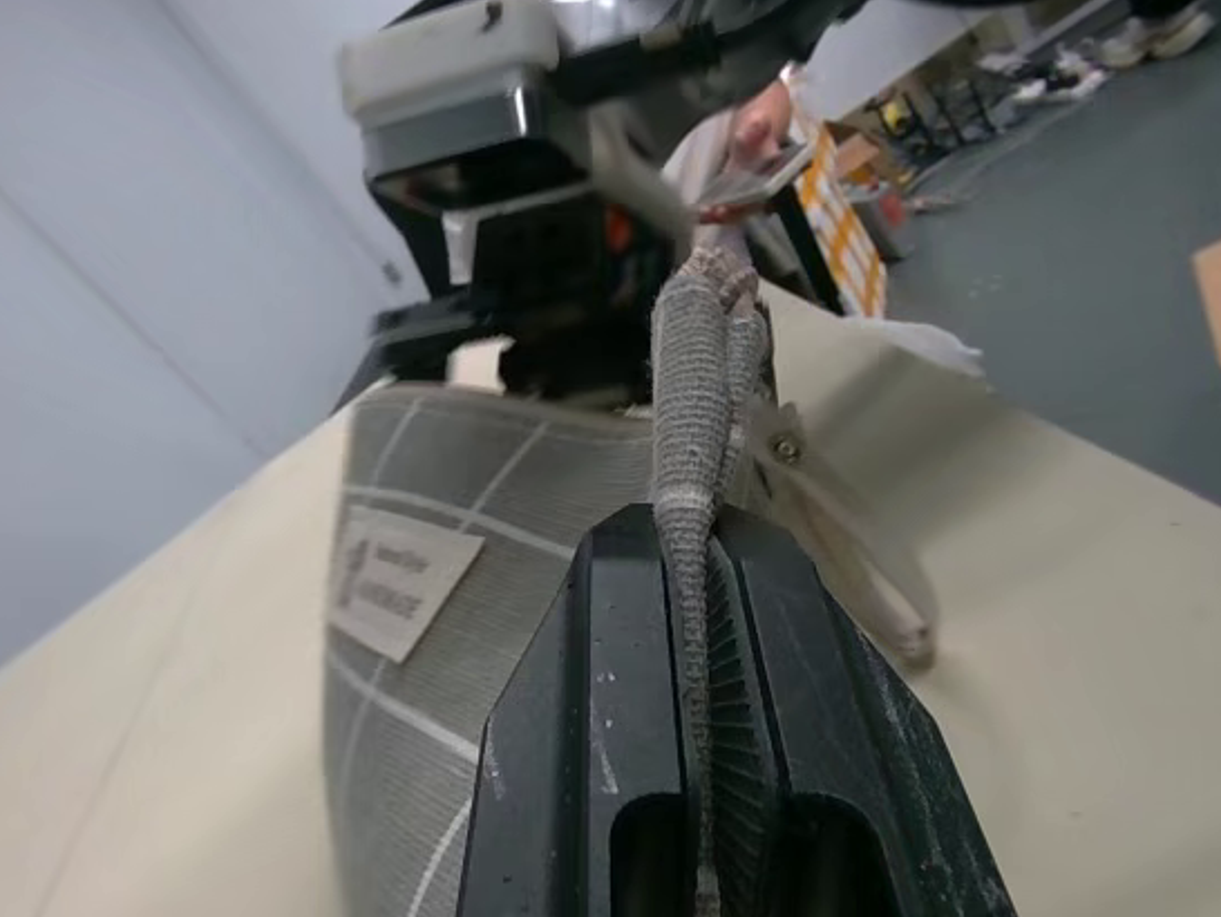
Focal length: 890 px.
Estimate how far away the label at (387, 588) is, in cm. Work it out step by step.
Actual span: about 2.8 cm
Edge pixels: (360, 643), (420, 523)
Span in pixels = sqrt((420 - 360)^2 + (643 - 523)^2) = 134 px
Depth = focal length * actual span / span in pixels = 890 * 2.8 / 134 = 18.6 cm
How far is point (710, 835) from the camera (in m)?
0.066
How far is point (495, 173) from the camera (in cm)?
17.2
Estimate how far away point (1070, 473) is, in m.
0.199
